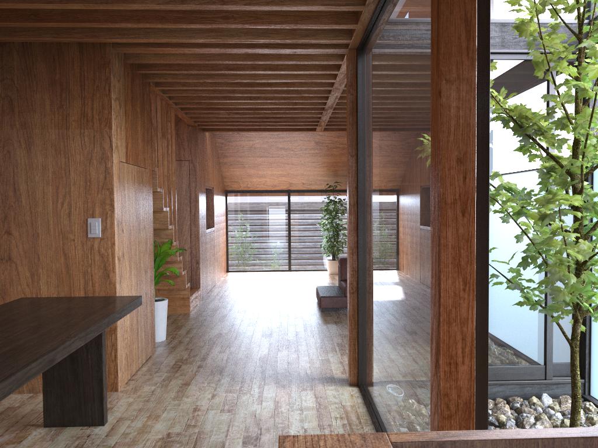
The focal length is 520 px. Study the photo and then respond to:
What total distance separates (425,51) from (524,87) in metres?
2.02

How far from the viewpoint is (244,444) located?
8.84 ft

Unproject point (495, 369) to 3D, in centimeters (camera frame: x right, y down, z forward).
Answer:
(132, 100, 362)

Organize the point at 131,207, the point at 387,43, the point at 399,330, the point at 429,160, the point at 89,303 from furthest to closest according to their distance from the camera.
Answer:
the point at 131,207 > the point at 89,303 > the point at 387,43 > the point at 399,330 > the point at 429,160

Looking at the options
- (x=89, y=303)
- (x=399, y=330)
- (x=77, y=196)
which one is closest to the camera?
(x=399, y=330)

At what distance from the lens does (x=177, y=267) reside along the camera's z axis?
5632 mm

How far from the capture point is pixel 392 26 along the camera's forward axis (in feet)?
8.00

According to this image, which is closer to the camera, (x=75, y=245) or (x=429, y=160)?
(x=429, y=160)

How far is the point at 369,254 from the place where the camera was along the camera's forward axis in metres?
3.17

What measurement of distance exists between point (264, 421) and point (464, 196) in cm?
208

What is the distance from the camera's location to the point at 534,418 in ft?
10.8

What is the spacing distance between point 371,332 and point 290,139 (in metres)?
5.78

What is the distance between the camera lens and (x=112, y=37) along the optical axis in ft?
10.6

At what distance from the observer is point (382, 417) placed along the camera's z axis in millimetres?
2792

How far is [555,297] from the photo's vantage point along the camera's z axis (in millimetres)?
2357

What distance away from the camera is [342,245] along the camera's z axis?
30.2ft

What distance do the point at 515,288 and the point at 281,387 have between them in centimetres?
171

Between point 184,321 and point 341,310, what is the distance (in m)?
1.81

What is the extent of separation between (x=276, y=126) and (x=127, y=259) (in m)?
3.60

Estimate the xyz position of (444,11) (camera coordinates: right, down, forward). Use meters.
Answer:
(0.37, -0.59, 1.41)

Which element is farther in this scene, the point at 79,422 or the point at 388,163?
the point at 79,422

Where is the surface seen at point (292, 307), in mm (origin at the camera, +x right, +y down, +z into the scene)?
(-179, 989, 6339)

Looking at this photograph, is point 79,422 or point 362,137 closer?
point 79,422
